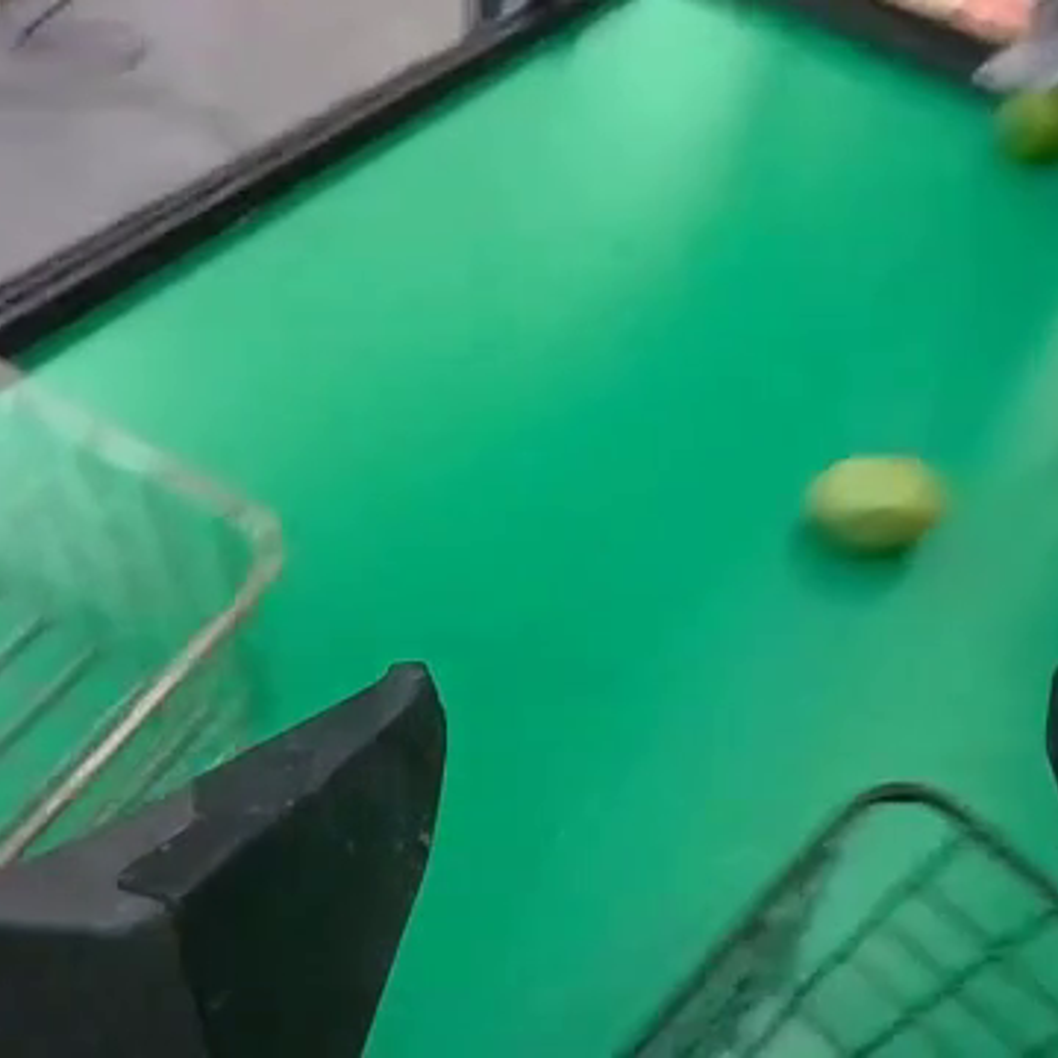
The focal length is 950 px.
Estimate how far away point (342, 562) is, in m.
0.428
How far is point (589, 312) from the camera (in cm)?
53.9
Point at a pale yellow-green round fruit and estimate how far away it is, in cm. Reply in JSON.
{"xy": [877, 495], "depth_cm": 42.7}
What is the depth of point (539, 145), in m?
0.638
